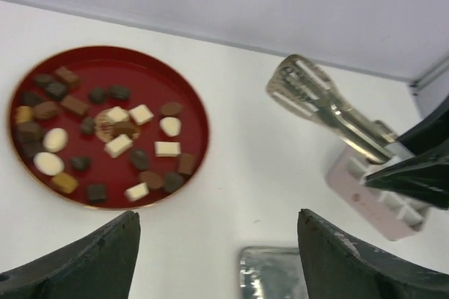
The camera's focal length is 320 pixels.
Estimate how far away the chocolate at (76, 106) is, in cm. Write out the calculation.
Actual span ≈ 4.1 cm
Opposite edges: (63, 99), (87, 112)
Span in the image = √((87 − 63)² + (112 − 99)²) = 27 px
Distance = focal length × actual span ÷ span in the image = 320 × 4.1 ÷ 27 = 48.6 cm
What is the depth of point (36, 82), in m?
0.48
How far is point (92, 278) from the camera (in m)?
0.09
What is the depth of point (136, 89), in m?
0.55
